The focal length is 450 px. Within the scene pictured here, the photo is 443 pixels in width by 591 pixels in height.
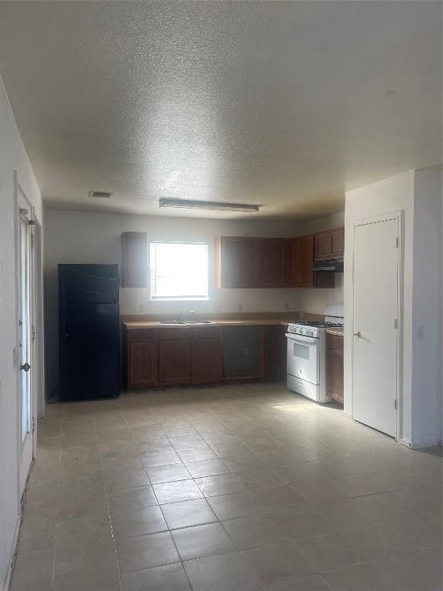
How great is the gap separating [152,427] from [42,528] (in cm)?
185

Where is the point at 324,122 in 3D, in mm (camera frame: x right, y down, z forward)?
(614, -1033, 2689)

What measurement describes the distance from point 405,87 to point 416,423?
2.81 meters

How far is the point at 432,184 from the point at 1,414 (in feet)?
12.0

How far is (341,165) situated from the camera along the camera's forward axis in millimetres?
3652

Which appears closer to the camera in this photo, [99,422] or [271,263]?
[99,422]

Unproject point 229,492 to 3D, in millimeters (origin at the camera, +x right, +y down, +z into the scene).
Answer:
(54, 1325, 3031)

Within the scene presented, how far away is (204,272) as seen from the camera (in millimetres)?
6660

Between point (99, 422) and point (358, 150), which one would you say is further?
point (99, 422)

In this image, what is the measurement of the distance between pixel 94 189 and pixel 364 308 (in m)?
2.97

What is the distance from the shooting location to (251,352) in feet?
20.6

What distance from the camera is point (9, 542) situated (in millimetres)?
2189

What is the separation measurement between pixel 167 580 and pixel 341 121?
8.60ft

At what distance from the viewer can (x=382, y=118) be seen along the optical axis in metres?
2.63

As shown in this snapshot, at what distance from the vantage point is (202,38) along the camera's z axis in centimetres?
177

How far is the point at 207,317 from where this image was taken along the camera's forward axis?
21.7 feet

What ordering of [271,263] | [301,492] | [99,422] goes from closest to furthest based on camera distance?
[301,492] → [99,422] → [271,263]

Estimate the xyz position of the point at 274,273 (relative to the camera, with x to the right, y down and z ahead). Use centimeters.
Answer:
(79, -33, 666)

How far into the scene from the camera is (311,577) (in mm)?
2135

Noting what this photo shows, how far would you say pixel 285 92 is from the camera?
227 cm

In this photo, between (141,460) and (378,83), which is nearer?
(378,83)

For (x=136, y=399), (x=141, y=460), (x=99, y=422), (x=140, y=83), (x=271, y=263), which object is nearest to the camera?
(x=140, y=83)

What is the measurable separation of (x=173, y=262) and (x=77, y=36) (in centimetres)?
478
